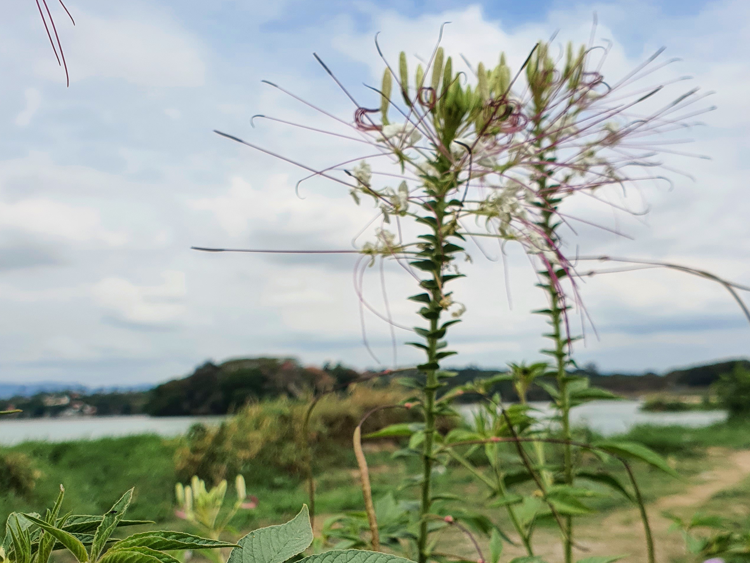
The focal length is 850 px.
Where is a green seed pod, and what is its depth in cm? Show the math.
Pixel: (386, 94)
Endpoints: (384, 124), (388, 70)
Size in pixels = √((388 − 384)² + (124 − 70)²) = 54 px
Real size ≈ 2.4 cm
Distance from the camera = focal length × real size / size in pixels = 850 × 2.4 / 54 = 37.8 cm
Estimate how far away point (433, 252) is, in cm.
37.2
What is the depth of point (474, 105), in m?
0.367
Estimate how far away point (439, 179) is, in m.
0.369
